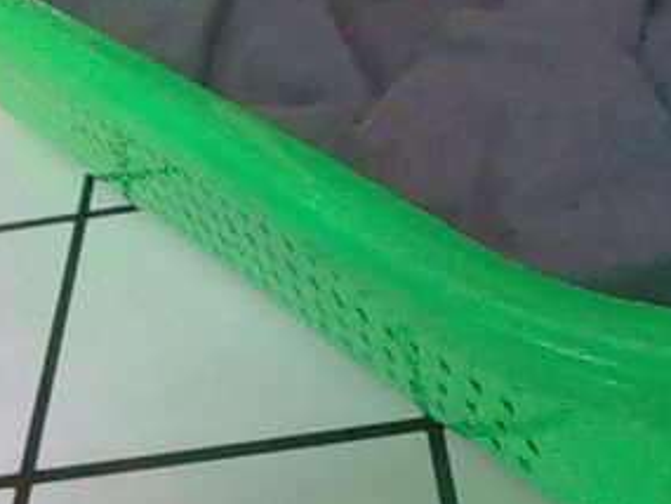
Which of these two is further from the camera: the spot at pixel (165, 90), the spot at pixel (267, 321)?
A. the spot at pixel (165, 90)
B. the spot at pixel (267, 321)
B. the spot at pixel (267, 321)
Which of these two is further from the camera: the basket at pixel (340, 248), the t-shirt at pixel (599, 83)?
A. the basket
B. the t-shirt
B. the t-shirt
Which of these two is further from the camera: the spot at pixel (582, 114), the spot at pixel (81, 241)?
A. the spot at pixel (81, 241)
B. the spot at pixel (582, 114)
A. the spot at pixel (81, 241)
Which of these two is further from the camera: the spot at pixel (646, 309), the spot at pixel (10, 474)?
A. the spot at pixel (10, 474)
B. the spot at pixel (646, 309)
A. the spot at pixel (10, 474)
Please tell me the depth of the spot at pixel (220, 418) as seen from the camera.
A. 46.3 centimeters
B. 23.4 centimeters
B. 23.4 centimeters
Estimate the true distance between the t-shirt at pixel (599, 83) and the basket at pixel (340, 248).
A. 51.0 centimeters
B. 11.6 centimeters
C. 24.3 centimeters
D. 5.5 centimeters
B. 11.6 centimeters
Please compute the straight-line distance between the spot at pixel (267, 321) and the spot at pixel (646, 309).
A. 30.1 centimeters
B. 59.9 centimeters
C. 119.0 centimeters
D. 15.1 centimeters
D. 15.1 centimeters
